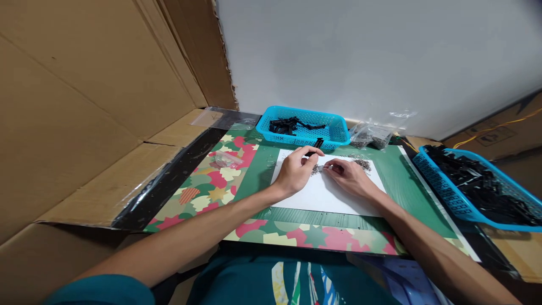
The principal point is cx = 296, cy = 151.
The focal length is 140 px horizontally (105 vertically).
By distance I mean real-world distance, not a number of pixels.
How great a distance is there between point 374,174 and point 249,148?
14.83 inches

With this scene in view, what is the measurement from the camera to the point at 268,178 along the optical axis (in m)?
0.333

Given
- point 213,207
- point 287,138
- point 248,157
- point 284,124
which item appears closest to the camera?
point 213,207

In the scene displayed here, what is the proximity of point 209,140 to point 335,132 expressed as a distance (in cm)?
42.1

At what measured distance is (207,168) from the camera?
1.082 feet

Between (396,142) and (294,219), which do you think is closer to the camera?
(294,219)

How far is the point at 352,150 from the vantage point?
46.1cm

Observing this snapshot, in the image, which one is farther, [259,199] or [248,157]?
[248,157]

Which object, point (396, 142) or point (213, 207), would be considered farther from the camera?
point (396, 142)

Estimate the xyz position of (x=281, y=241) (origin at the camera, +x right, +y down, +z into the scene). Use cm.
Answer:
(-2.7, 21.4, 24.2)

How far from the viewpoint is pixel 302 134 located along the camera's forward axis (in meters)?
0.483

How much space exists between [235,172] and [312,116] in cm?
37.0

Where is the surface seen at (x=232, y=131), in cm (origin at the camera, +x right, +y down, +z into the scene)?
(-20.5, -8.7, 44.0)

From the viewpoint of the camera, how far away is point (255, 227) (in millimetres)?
253

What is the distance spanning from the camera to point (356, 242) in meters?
0.261

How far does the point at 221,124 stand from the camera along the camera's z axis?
0.456 metres

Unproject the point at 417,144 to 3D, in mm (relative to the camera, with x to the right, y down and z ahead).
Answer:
(481, -39, 537)

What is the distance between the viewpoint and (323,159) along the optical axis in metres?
0.409

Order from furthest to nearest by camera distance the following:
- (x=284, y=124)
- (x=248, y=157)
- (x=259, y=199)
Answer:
(x=284, y=124) > (x=248, y=157) > (x=259, y=199)

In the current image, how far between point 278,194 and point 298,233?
110 millimetres

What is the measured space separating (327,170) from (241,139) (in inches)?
11.10

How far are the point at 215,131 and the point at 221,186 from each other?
24.1cm

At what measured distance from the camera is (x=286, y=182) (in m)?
0.250
